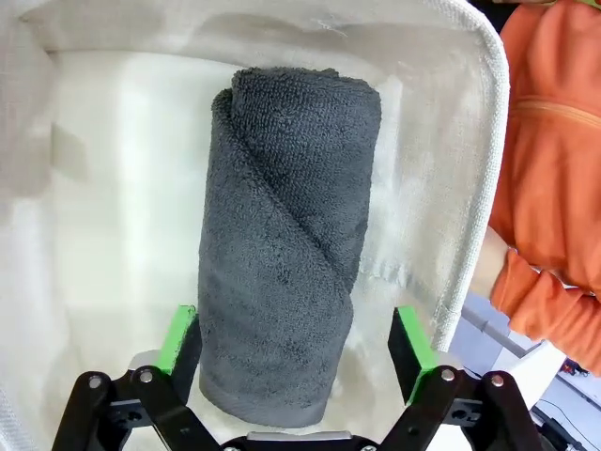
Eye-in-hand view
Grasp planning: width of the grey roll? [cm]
8.1 centimeters

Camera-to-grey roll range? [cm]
14.9 centimeters

